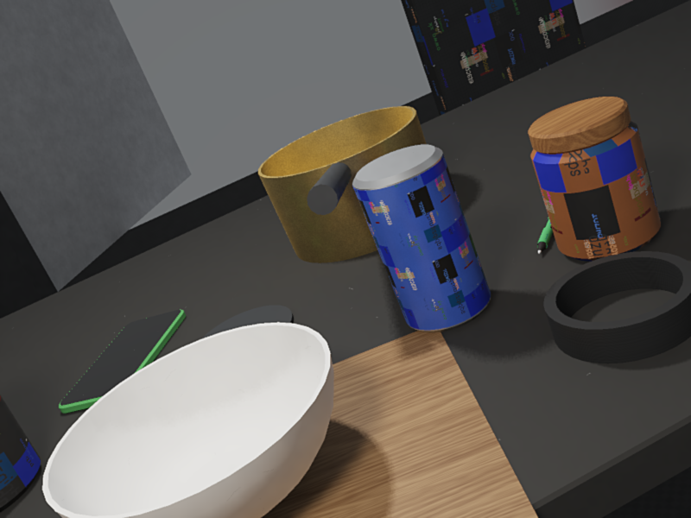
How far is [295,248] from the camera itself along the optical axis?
0.804 metres

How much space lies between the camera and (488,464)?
421mm

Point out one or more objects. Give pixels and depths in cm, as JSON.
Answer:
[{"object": "can", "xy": [423, 238], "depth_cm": 53.3}, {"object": "pot", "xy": [324, 148], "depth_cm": 88.0}]

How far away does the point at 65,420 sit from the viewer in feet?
2.192

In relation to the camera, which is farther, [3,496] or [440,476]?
[3,496]

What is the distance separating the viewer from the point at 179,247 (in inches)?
39.91

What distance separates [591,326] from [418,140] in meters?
0.350

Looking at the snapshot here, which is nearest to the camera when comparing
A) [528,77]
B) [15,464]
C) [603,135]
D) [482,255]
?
[603,135]

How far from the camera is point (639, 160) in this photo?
0.550 metres

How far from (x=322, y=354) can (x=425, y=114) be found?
4.420 m

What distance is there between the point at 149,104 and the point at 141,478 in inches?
205.66

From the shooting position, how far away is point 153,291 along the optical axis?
0.892 m

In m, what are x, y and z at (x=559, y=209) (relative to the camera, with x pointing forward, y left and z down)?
(0.568, -0.154, -0.036)

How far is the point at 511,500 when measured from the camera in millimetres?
390

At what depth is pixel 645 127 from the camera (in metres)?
0.785

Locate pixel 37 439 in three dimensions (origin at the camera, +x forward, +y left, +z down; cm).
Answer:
(65.6, 25.5, 14.9)

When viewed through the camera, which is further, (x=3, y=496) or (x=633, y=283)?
(x=3, y=496)

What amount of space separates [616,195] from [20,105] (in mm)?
4300
